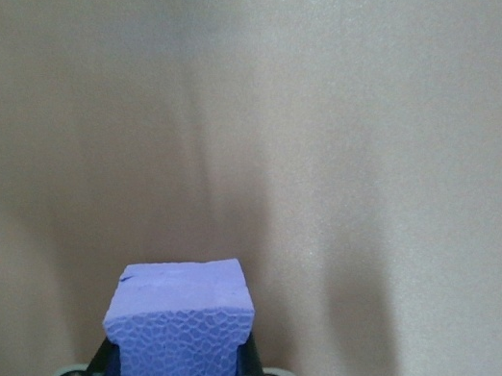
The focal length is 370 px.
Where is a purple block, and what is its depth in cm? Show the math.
Pixel: (178, 358)
Edges: (119, 353), (238, 353)
Apparent span = 238 - 119 = 119 px
Actual span: about 4.4 cm
Depth = focal length * actual span / apparent span = 370 * 4.4 / 119 = 13.7 cm
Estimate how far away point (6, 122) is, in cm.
19.2
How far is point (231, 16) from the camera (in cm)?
17.1
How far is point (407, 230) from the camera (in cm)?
18.1
